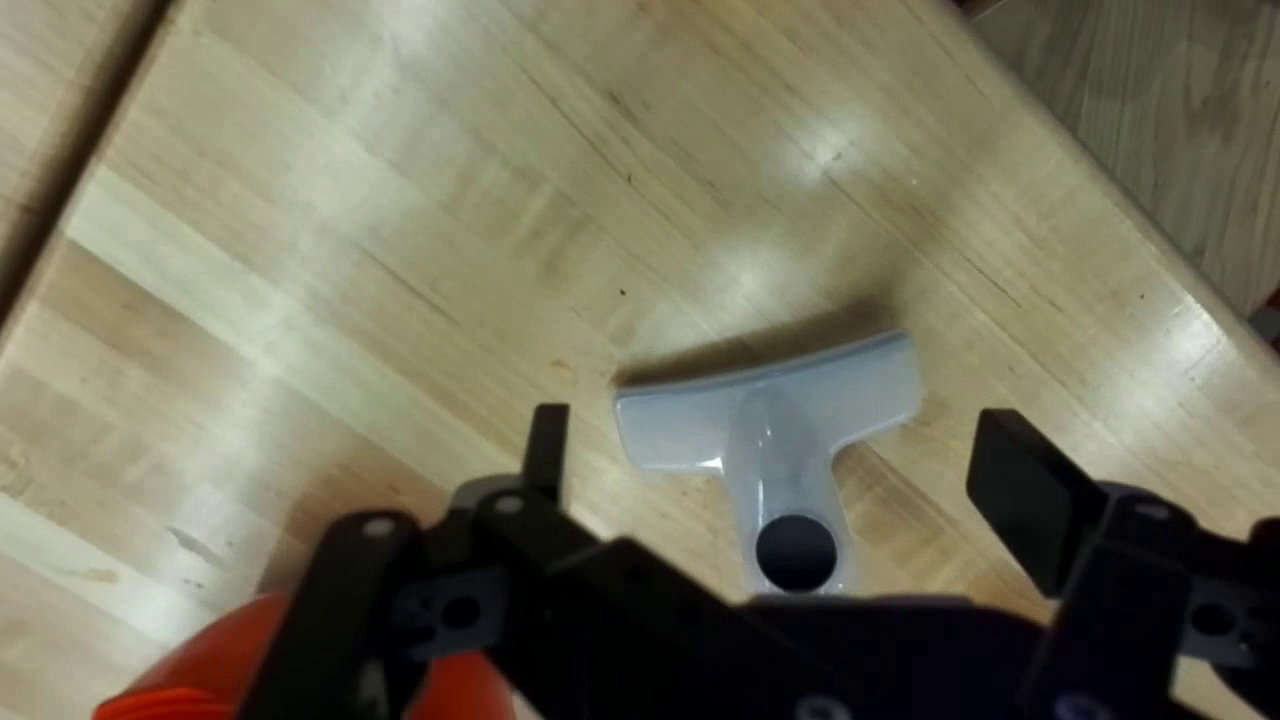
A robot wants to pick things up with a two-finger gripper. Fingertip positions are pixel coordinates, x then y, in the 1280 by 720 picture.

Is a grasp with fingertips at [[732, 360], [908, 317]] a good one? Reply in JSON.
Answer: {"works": false, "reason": "slips"}

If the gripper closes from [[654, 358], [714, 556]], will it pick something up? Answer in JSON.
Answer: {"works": false, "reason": "slips"}

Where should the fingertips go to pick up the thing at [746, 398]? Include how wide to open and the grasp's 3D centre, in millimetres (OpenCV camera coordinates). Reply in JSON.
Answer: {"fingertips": [[685, 482], [882, 442]], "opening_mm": 60, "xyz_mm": [42, 31, 222]}

